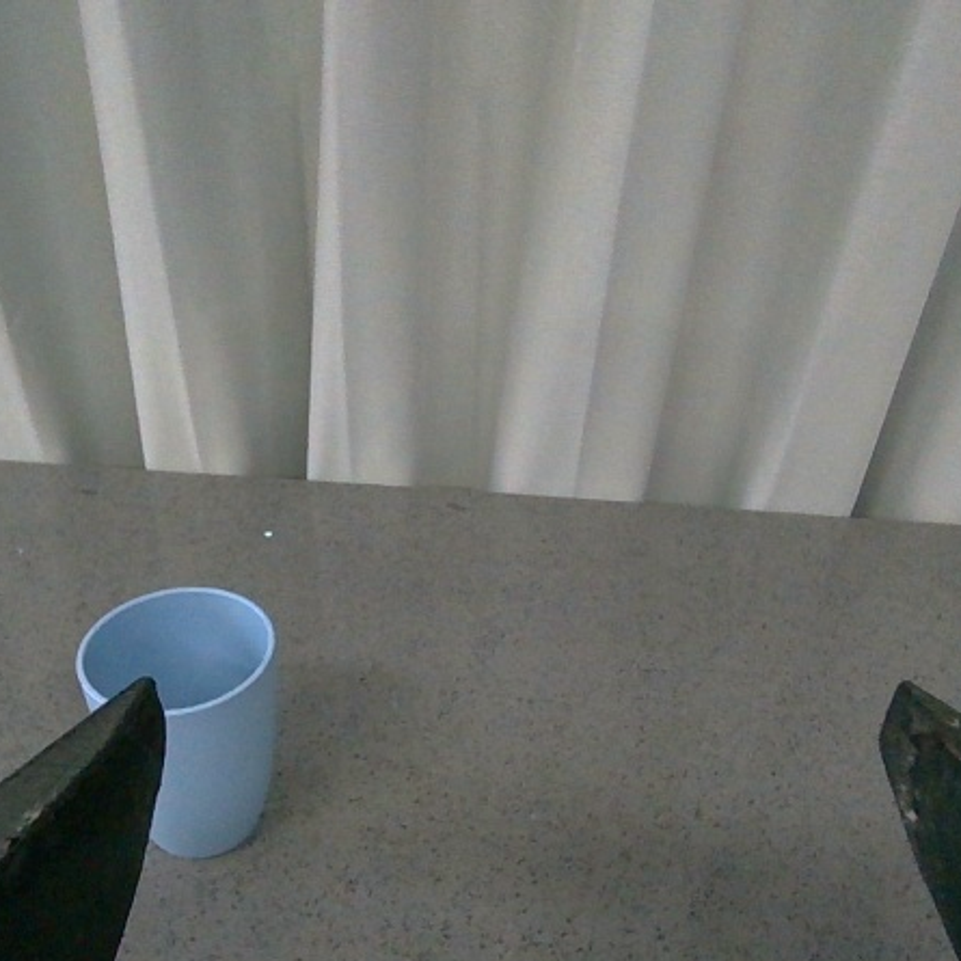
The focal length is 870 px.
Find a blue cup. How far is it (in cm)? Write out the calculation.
Location: (204, 642)
Opposite edges: (147, 597), (256, 825)
Size in the image = sqrt((256 - 147)^2 + (825 - 597)^2) = 253 px
True size ≈ 11.5 cm
Distance from the camera = focal length * true size / size in the image = 870 * 11.5 / 253 = 39.5 cm
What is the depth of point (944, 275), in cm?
58.2
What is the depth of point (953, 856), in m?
0.088
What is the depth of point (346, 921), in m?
0.366
